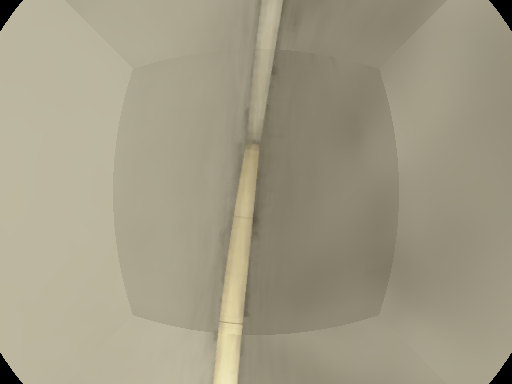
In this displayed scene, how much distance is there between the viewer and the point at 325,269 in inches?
4.11

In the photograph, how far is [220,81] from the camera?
0.351m

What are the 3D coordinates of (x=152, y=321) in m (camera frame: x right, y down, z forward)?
(-0.121, 0.151, 0.150)

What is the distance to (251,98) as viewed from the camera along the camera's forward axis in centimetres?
150.8

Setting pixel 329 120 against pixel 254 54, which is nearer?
pixel 329 120

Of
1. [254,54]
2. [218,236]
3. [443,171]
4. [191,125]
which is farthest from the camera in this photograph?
[254,54]

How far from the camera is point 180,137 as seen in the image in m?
0.211

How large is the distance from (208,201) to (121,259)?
12.79 inches

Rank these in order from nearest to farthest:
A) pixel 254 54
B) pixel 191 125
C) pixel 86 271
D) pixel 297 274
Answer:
pixel 86 271, pixel 297 274, pixel 191 125, pixel 254 54

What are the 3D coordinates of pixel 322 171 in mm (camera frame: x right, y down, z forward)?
(52, -16, 135)

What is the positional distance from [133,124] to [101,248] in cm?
9.4

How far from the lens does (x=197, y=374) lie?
0.330 m

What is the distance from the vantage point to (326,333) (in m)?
0.079

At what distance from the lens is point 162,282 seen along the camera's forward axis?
0.188 m

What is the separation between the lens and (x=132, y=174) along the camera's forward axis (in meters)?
0.123

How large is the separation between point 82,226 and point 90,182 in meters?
0.027

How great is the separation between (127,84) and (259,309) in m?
0.448

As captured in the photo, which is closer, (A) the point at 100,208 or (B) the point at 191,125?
(A) the point at 100,208

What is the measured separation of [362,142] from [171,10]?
197 millimetres

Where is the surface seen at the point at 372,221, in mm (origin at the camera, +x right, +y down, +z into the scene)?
(51, 13, 68)

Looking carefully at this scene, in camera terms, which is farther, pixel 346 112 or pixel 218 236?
pixel 218 236

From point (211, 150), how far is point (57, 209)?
0.357 metres

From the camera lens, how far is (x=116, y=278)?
0.101 metres
